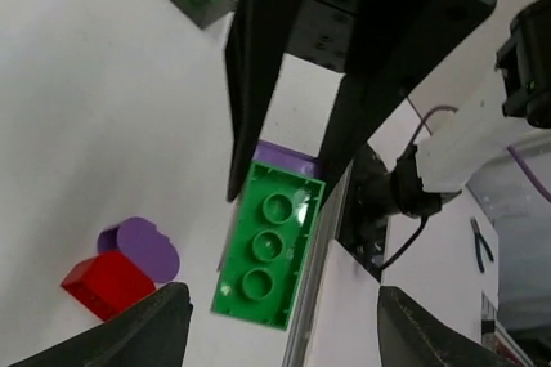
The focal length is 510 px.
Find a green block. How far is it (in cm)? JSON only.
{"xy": [278, 209], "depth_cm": 21.4}
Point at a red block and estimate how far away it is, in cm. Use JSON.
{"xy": [107, 282], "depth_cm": 37.5}
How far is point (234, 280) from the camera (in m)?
0.206
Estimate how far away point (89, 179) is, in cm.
41.6
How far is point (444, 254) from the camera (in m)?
0.954
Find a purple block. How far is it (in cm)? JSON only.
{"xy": [135, 237], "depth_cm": 40.3}
